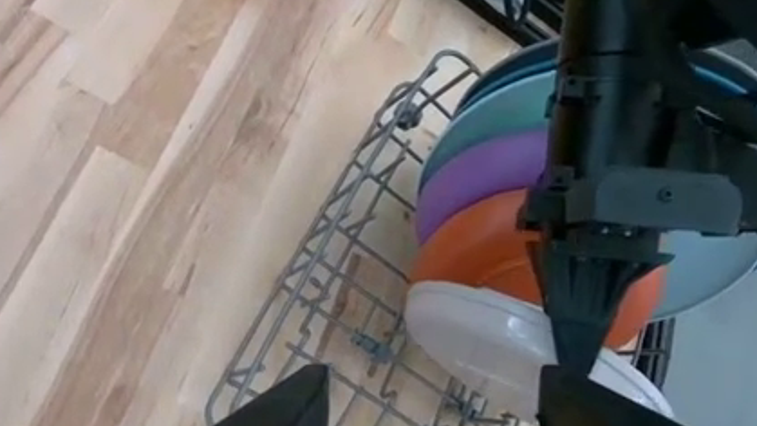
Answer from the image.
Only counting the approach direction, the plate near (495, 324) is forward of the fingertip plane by 8 in.
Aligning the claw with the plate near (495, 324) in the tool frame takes 2 in right and 3 in down.
